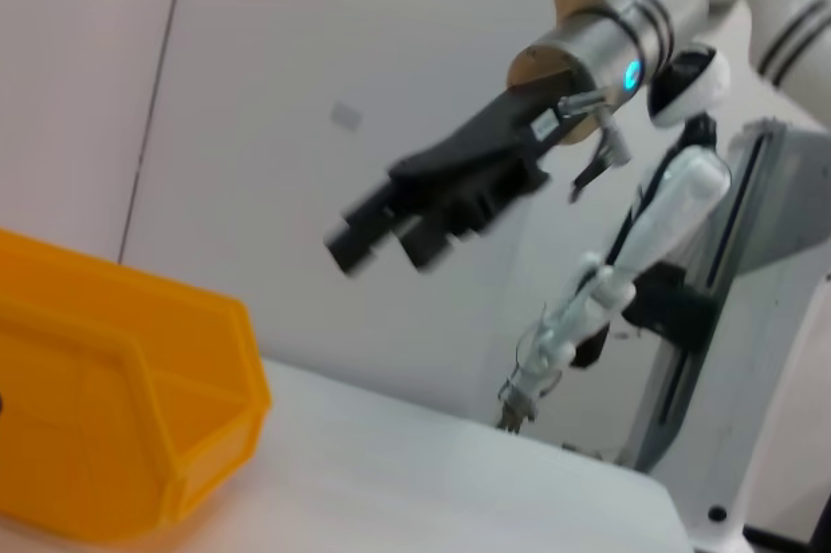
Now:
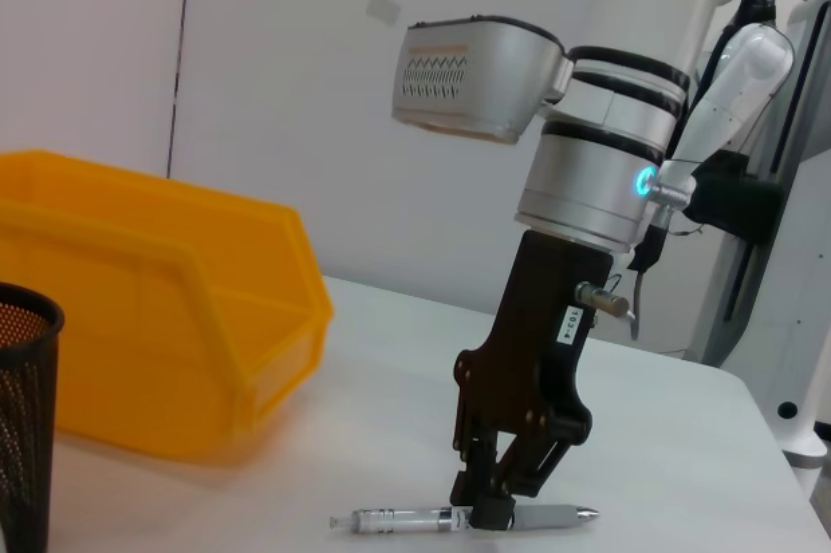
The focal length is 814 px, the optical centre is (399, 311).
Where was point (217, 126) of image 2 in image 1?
[176, 209]
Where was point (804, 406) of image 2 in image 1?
[733, 511]
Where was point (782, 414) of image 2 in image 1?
[712, 517]
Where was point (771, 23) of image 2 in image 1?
[711, 148]
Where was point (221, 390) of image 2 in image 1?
[153, 478]
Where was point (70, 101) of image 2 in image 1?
[32, 179]
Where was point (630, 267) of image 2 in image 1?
[572, 363]
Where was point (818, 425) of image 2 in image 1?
[748, 530]
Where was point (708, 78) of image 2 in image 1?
[651, 194]
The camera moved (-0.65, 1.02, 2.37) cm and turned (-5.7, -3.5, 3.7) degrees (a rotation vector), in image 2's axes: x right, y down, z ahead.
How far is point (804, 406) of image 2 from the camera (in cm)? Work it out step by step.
Same point in image 1: (733, 511)
Lens distortion: small
Without the rotation = (733, 511) rotated by (5.7, 3.5, -3.7) degrees = (796, 408)
Shift in x = 796 − 804 = -8 px, too small to triangulate
Depth by eye ≈ 203.1 cm
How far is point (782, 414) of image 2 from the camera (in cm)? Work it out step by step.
Same point in image 1: (712, 517)
Lens distortion: small
Without the rotation = (712, 517) rotated by (5.7, 3.5, -3.7) degrees = (774, 415)
Shift in x = 774 − 782 = -8 px, too small to triangulate
Depth by eye ≈ 205.9 cm
